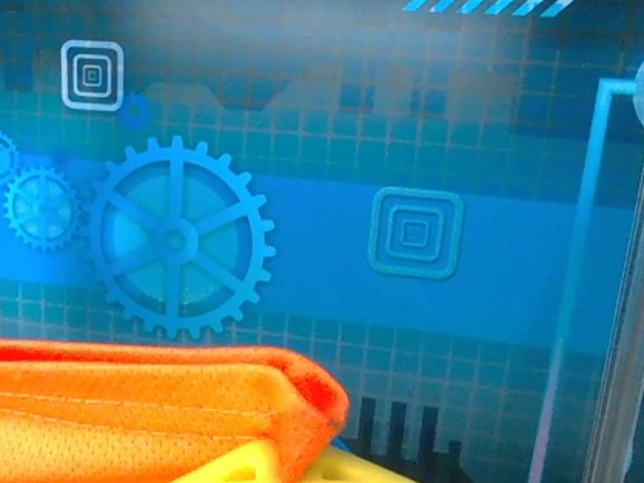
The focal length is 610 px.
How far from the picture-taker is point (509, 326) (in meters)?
0.796

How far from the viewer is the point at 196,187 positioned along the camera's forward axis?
2.678 ft

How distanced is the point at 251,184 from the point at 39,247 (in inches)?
13.32

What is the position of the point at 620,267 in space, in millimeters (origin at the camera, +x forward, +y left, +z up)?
(760, -364, -32)

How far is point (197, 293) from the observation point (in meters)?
0.848

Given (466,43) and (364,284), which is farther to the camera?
(364,284)

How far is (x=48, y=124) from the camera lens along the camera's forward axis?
822mm

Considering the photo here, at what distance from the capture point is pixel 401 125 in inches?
30.15

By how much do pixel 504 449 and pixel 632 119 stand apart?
0.452m

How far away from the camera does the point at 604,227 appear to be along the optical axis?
754 mm

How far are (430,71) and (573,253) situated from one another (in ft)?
0.939

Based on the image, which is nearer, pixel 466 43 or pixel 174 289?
pixel 466 43

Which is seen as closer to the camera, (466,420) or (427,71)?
(427,71)

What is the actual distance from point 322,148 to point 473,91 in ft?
0.646

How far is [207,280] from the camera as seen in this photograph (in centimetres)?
84.2

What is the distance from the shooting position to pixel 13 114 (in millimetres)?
824

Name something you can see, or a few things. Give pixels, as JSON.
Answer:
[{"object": "hemmed cloth", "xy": [96, 406]}]

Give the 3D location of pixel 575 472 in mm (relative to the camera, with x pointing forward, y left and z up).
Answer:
(820, -338, -309)
